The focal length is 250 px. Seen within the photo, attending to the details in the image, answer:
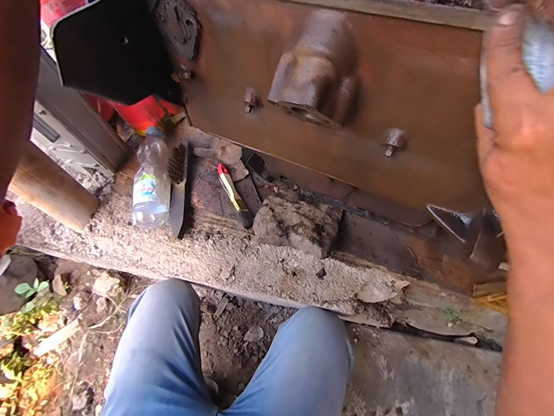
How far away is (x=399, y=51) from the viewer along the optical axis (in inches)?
8.79

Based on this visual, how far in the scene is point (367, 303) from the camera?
1.996 feet

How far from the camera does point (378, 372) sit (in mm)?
720

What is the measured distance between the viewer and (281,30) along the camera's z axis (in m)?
0.26

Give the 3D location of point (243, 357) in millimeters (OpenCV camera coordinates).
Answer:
(-101, 457, 766)

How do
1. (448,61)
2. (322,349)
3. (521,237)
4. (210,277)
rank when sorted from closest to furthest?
(521,237) < (448,61) < (322,349) < (210,277)

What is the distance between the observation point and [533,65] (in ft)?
0.59

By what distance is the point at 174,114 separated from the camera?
0.61 m

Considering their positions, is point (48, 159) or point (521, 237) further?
point (48, 159)

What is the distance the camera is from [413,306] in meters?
0.68

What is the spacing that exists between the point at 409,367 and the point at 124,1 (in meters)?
1.01

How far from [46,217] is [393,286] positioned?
78.4 centimetres

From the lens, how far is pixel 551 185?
0.545 ft

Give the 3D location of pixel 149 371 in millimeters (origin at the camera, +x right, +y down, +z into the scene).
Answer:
(-246, 314, 481)

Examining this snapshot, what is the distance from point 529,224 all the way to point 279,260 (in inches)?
15.27

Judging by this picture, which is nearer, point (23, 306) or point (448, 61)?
point (448, 61)

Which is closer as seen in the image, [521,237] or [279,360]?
[521,237]

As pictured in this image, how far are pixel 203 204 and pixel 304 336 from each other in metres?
0.34

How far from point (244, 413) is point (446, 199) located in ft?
1.65

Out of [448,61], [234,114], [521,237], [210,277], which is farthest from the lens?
[210,277]

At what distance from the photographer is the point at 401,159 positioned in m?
0.30

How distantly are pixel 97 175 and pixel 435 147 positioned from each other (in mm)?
699

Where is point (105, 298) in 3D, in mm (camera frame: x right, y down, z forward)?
(-547, 288, 797)
